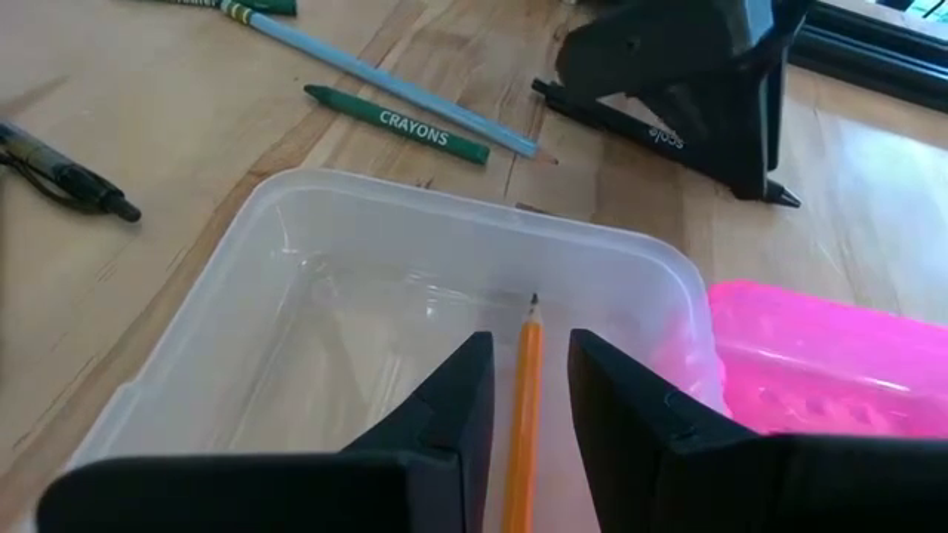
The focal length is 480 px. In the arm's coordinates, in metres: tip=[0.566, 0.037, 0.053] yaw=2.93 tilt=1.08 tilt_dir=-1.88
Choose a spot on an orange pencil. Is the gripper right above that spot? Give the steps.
Orange pencil: at (522, 400)
Where the gripper would land: (489, 428)
Gap right in the image ≈ 0.010 m
Gap up in the image ≈ 0.007 m
Image right, in the arm's axes = (cos(yaw), sin(yaw)) = (cos(2.93), sin(2.93)) = (-0.978, 0.210)
Image up, in the arm's axes = (-sin(yaw), cos(yaw)) = (-0.210, -0.978)
Move = gap right × image right + gap up × image up = 0.010 × (-0.978, 0.210) + 0.007 × (-0.210, -0.978) = (-0.011, -0.005) m
Goal = tip + move = (0.566, 0.037) + (-0.011, -0.005) = (0.555, 0.032) m
Length of the move = √((-0.011)² + (-0.005)²) = 0.012 m
Lined up (within 0.02 m)? 0.012 < 0.02, so yes
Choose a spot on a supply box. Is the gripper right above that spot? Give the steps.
Supply box: at (296, 222)
Where the gripper would land: (489, 428)
Gap right in the image ≈ -0.065 m
Gap up in the image ≈ 0.051 m
Image right, in the arm's axes = (cos(yaw), sin(yaw)) = (cos(2.93), sin(2.93)) = (-0.978, 0.210)
Image up, in the arm's axes = (-sin(yaw), cos(yaw)) = (-0.210, -0.978)
Move = gap right × image right + gap up × image up = -0.065 × (-0.978, 0.210) + 0.051 × (-0.210, -0.978) = (0.053, -0.064) m
Goal = tip + move = (0.566, 0.037) + (0.053, -0.064) = (0.619, -0.027) m
Length of the move = √(0.053² + (-0.064)²) = 0.083 m
Lined up (within 0.02 m)? 0.083 ≥ 0.02, so no
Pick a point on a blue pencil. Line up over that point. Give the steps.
Blue pencil: at (400, 89)
Where the gripper would land: (489, 428)
Gap right in the image ≈ -0.044 m
Gap up in the image ≈ 0.155 m
Image right, in the arm's axes = (cos(yaw), sin(yaw)) = (cos(2.93), sin(2.93)) = (-0.978, 0.210)
Image up, in the arm's axes = (-sin(yaw), cos(yaw)) = (-0.210, -0.978)
Move = gap right × image right + gap up × image up = -0.044 × (-0.978, 0.210) + 0.155 × (-0.210, -0.978) = (0.010, -0.161) m
Goal = tip + move = (0.566, 0.037) + (0.010, -0.161) = (0.576, -0.124) m
Length of the move = √(0.010² + (-0.161)²) = 0.161 m
Already lined up (within 0.02 m)? 0.161 ≥ 0.02, so no
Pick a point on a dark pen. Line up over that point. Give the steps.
Dark pen: at (67, 175)
Where the gripper would land: (489, 428)
Gap right in the image ≈ -0.144 m
Gap up in the image ≈ 0.068 m
Image right, in the arm's axes = (cos(yaw), sin(yaw)) = (cos(2.93), sin(2.93)) = (-0.978, 0.210)
Image up, in the arm's axes = (-sin(yaw), cos(yaw)) = (-0.210, -0.978)
Move = gap right × image right + gap up × image up = -0.144 × (-0.978, 0.210) + 0.068 × (-0.210, -0.978) = (0.127, -0.097) m
Goal = tip + move = (0.566, 0.037) + (0.127, -0.097) = (0.693, -0.060) m
Length of the move = √(0.127² + (-0.097)²) = 0.160 m
Already lined up (within 0.02 m)? 0.160 ≥ 0.02, so no
